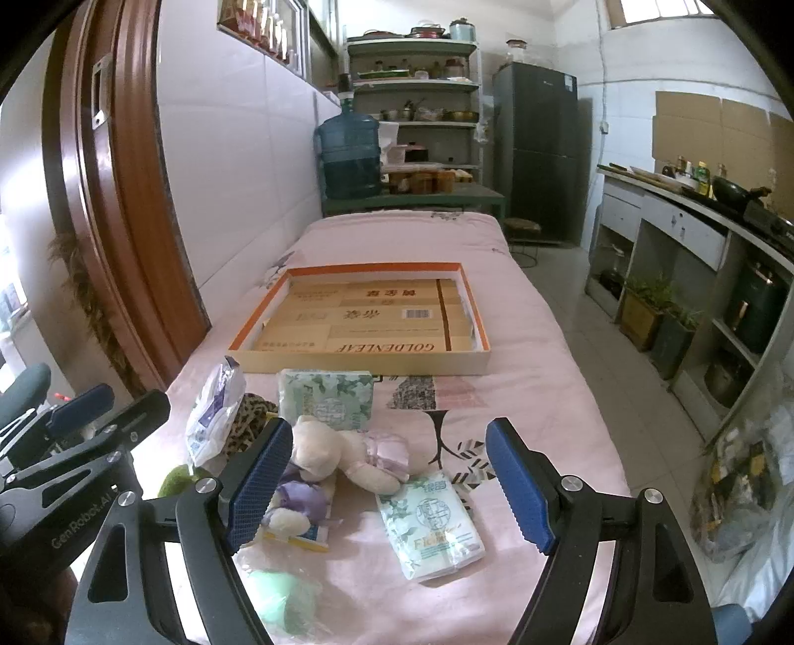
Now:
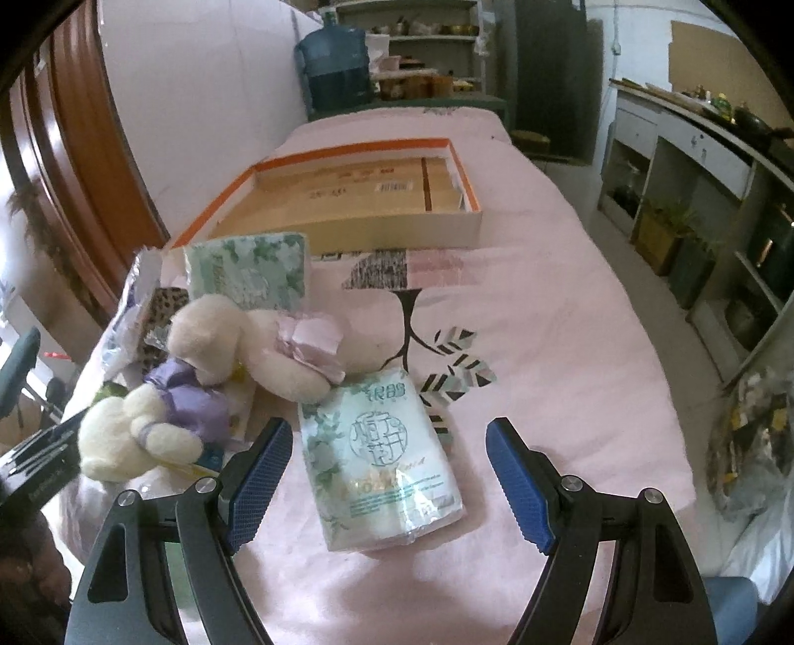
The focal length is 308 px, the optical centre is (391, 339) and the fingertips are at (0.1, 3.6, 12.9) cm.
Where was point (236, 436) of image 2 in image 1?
[327, 515]
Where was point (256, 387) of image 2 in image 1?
[341, 481]
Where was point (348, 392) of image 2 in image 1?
[411, 487]
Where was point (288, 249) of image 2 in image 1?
[362, 387]
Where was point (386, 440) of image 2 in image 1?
[437, 515]
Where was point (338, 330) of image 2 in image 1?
[405, 448]
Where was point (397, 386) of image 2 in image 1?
[441, 482]
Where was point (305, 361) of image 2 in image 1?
[384, 468]
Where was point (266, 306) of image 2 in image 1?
[347, 427]
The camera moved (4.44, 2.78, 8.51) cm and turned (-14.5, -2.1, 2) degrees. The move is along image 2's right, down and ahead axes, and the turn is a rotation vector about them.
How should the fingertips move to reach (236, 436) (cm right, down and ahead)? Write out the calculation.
Same point in image 1: (327, 515)
Lens distortion: too large to triangulate
Estimated depth ≈ 14.0 cm
Right of the camera ≈ -8.1 cm
Down from the camera ≈ 5.0 cm
From the fingertips = (right, down, depth) − fingertips = (-8.1, 5.0, 14.0) − (0.1, 3.6, 12.9) = (-8.2, 1.4, 1.1) cm
Would the fingertips close on that exact spot? no
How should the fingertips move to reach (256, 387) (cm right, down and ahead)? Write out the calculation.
Same point in image 1: (341, 481)
Lens distortion: small
With the camera's turn undone = (341, 481) rotated by (14.5, 2.1, -2) degrees = (359, 396)
Disparity in x = 359 − 256 = 103 px
Pixels from centre = 359 − 391 = -32 px
Depth = (focal length × move right − pixels from centre × move ahead) / disparity = (308 × 4.44 − (-32) × 8.51) / 103 = (1367.52 − (-272.32)) / 103 = 1639.84 / 103 = 15.9 cm
Right of the camera ≈ -7.6 cm
Down from the camera ≈ 2.7 cm
From the fingertips = (right, down, depth) − fingertips = (-7.6, 2.7, 15.9) − (0.1, 3.6, 12.9) = (-7.7, -0.9, 3.0) cm
Would the fingertips close on that exact spot? no
